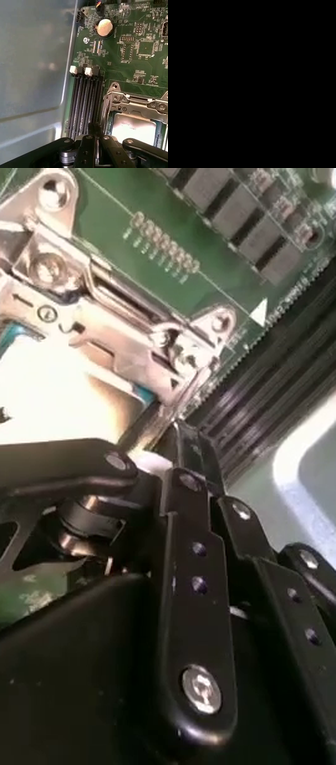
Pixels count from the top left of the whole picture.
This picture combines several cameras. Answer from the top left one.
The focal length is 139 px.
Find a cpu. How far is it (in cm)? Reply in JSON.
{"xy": [134, 127], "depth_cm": 14.2}
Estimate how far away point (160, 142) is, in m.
0.136
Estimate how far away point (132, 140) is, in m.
0.110
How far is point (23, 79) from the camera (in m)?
0.124
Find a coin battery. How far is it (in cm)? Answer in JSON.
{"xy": [105, 27], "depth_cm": 15.8}
